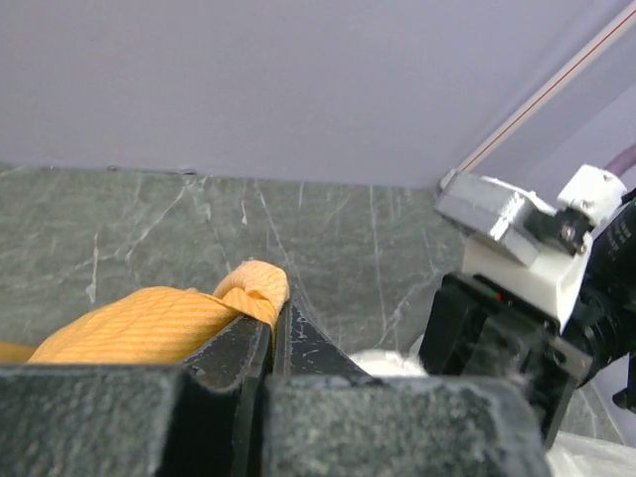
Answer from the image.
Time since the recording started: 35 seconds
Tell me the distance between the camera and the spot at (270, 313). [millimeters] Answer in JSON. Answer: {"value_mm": 111}
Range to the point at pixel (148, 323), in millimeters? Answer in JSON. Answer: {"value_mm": 109}
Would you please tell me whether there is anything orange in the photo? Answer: Yes, there is an orange item in the photo.
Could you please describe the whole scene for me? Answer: A dark grey-green surface with pale vein-like marks runs up to a plain, pale lilac-grey wall. A ribbed orange item lies on the left, while a black and white mechanical device stands on the right. Dark gripper parts fill the bottom edge of the view.
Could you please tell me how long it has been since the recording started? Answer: It has been 35 seconds since the recording started.
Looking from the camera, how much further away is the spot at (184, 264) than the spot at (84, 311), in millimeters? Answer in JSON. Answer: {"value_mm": 89}
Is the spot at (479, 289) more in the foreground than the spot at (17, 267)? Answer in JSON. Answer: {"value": true}
